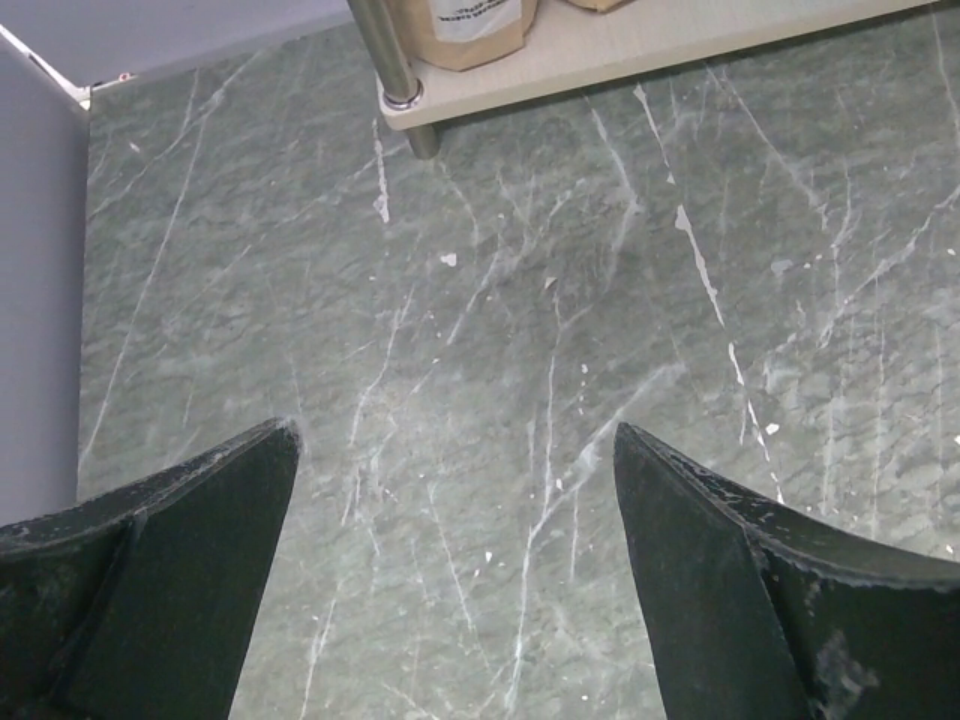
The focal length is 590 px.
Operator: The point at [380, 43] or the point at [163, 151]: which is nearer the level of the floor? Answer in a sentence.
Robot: The one that's lower is the point at [163, 151].
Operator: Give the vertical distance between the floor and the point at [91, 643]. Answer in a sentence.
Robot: Relative to the floor, the height of the point at [91, 643] is 0.334m.
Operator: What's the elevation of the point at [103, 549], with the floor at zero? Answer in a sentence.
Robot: Relative to the floor, the height of the point at [103, 549] is 0.335m.
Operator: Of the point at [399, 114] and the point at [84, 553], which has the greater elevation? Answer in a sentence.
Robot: Of the point at [399, 114] and the point at [84, 553], the point at [84, 553] is higher.
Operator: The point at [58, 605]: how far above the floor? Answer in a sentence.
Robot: Measured up from the floor, the point at [58, 605] is at 0.342m.
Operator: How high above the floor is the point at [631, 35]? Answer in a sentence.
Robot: Measured up from the floor, the point at [631, 35] is at 0.065m.
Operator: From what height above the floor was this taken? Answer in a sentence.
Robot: The lens's height over the floor is 0.407m.
